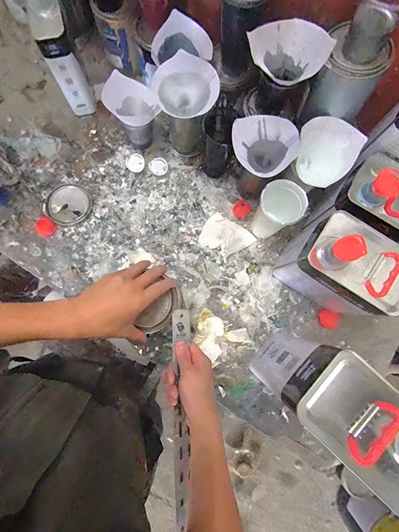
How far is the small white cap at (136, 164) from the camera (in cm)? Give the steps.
Endpoints: (135, 153), (135, 173)
Actual size ≈ 4.7 cm
Size in pixels = 173 - 153 = 20 px
Focal length ≈ 260 px
Depth = focal length * actual size / size in pixels = 260 * 4.7 / 20 = 61.1 cm
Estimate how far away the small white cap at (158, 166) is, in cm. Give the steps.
Endpoints: (148, 166), (168, 166)
Actual size ≈ 4.7 cm
Size in pixels = 168 - 148 = 20 px
Depth = focal length * actual size / size in pixels = 260 * 4.7 / 20 = 61.1 cm
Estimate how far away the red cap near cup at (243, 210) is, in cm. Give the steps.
Endpoints: (234, 216), (248, 202)
Actual size ≈ 4.5 cm
Size in pixels = sqrt((248 - 234)^2 + (216 - 202)^2) = 20 px
Depth = focal length * actual size / size in pixels = 260 * 4.5 / 20 = 58.5 cm
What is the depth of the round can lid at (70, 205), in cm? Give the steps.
Endpoints: (43, 206), (92, 206)
Actual size ≈ 11.1 cm
Size in pixels = 92 - 43 = 49 px
Depth = focal length * actual size / size in pixels = 260 * 11.1 / 49 = 58.9 cm
